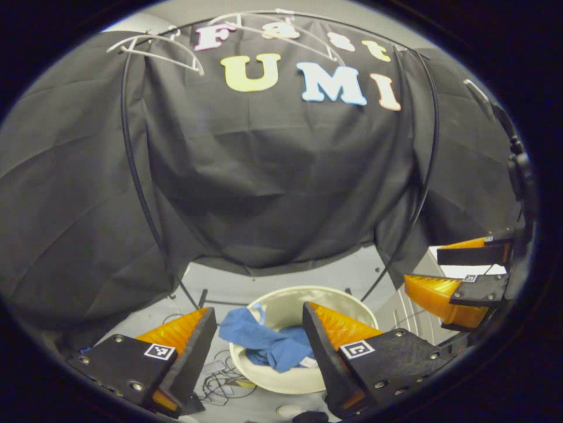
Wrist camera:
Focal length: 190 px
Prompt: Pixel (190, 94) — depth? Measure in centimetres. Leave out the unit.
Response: 68.9

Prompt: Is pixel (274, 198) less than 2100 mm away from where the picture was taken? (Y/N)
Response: Y

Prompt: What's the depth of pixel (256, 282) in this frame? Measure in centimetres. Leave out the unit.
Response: 98.8

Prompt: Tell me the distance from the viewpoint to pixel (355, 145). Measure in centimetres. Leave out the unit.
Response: 81.4

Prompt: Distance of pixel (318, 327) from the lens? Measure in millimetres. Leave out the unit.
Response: 111

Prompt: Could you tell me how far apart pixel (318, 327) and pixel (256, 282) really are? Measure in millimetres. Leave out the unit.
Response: 961

